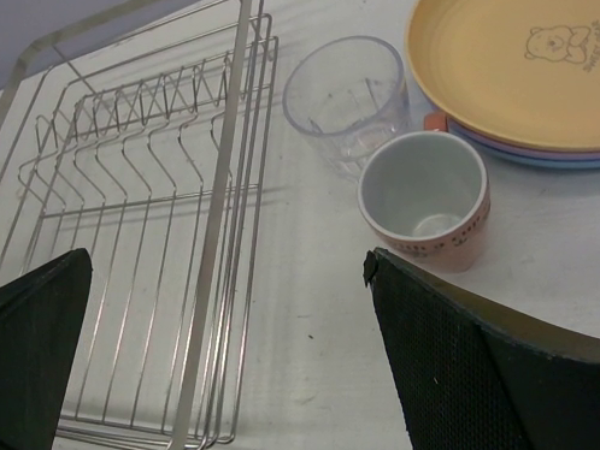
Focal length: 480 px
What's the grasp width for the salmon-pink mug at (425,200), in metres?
approx. 0.067 m
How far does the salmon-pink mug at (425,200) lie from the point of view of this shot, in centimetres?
approx. 31.2 cm
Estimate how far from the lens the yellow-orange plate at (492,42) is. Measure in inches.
approx. 13.5 in
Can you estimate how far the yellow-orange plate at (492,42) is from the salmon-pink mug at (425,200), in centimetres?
approx. 13.5 cm
